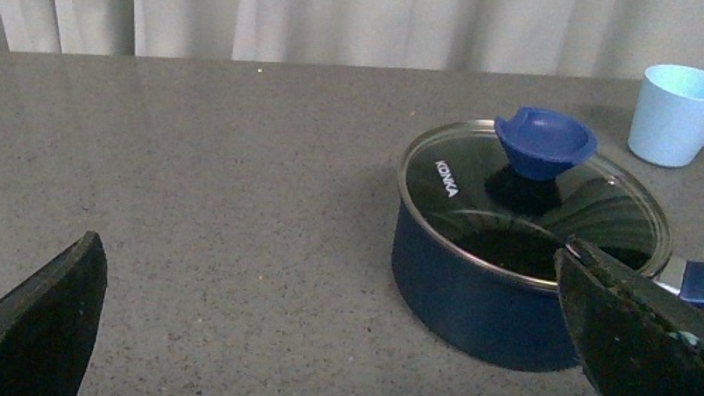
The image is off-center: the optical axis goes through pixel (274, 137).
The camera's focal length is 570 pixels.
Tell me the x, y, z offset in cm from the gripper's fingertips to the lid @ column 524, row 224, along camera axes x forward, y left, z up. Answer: (24.1, -14.4, -3.2)
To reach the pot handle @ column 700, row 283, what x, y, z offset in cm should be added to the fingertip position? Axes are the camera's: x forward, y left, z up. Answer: (22.4, -24.0, -6.4)
